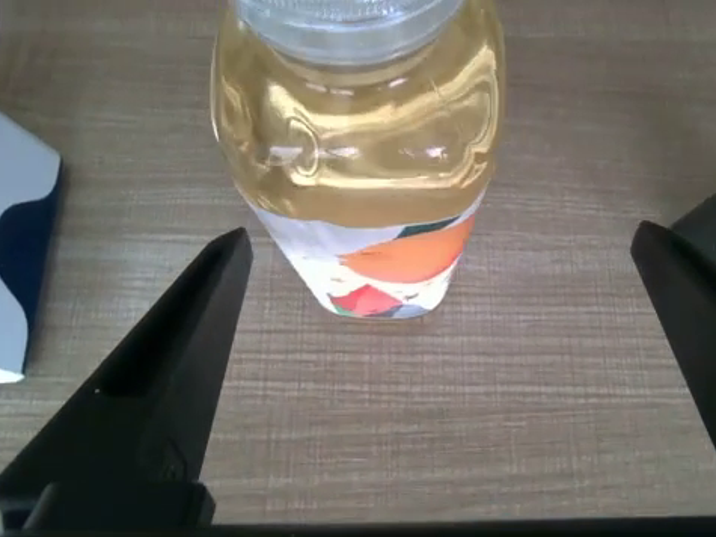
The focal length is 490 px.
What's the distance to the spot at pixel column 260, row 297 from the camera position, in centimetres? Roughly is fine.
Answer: 23 centimetres
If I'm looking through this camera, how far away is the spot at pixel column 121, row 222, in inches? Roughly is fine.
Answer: 10 inches
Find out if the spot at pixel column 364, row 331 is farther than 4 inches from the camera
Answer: Yep
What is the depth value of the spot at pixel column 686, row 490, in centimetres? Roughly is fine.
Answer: 19 centimetres
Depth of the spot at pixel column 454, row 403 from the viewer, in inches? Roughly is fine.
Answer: 8 inches
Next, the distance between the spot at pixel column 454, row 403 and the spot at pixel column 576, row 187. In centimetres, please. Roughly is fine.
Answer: 12 centimetres
